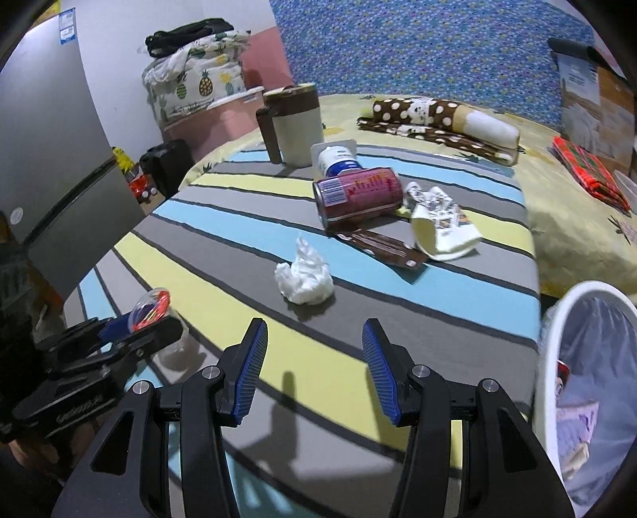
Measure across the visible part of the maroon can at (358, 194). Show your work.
True size ≈ 5.3 cm
Edge pixels: (350, 169), (367, 219)
Size in pixels = √((367 − 350)² + (219 − 169)²) = 53 px
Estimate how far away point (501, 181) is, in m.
0.270
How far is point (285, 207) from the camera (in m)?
0.305
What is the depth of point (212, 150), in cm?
108.0
